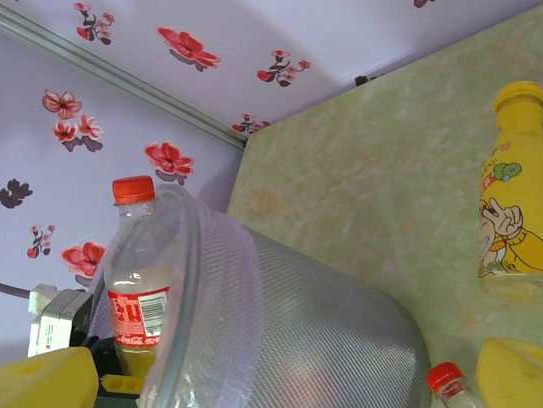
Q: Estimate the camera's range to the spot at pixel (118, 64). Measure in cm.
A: 82 cm, roughly.
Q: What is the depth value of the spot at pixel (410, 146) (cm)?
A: About 51 cm.
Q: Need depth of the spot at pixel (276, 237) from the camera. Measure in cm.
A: Its depth is about 69 cm.
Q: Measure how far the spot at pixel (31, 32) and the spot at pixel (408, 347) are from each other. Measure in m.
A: The distance is about 0.84 m.
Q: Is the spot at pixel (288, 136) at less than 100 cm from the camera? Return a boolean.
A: true
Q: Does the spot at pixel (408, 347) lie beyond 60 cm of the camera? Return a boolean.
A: false
